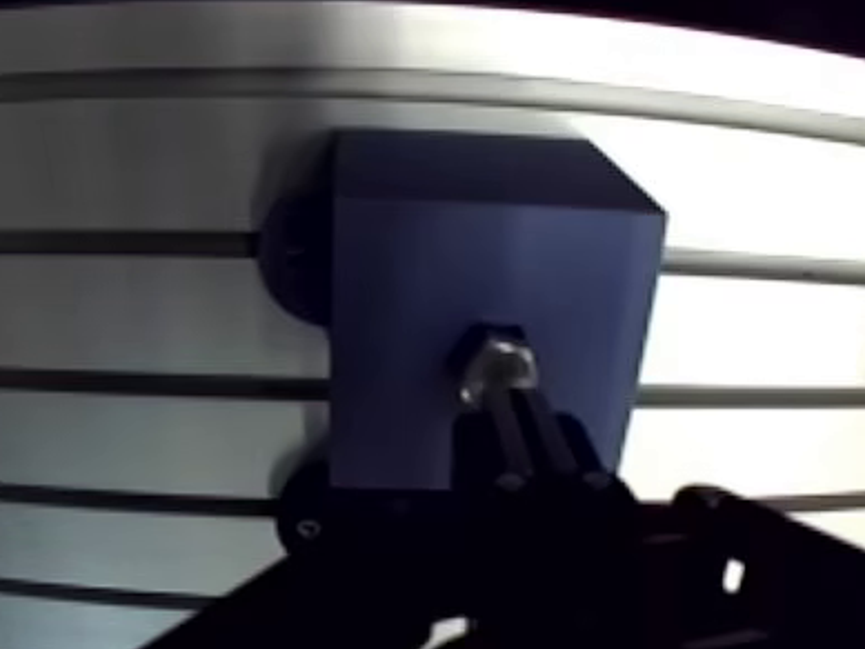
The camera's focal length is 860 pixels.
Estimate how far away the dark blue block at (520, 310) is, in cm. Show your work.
Actual size ≈ 7.3 cm
Edge pixels: (332, 310), (650, 310)
Size in the image = 650 - 332 = 318 px
Distance = focal length · actual size / size in the image = 860 · 7.3 / 318 = 19.7 cm
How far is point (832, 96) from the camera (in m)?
0.233
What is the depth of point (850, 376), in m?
0.279
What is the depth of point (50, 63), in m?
0.229
